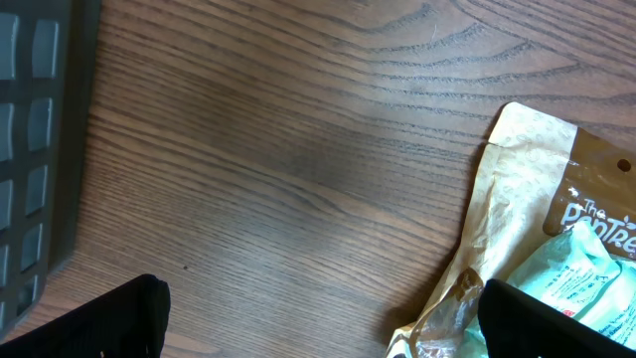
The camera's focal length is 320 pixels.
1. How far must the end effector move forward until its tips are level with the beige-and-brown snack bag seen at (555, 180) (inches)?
About 3.8 inches along the axis.
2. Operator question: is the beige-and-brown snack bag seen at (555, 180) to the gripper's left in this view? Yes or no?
No
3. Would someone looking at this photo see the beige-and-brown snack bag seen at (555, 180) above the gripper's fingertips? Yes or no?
Yes.
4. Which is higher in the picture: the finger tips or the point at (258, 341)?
The finger tips are higher in the picture.
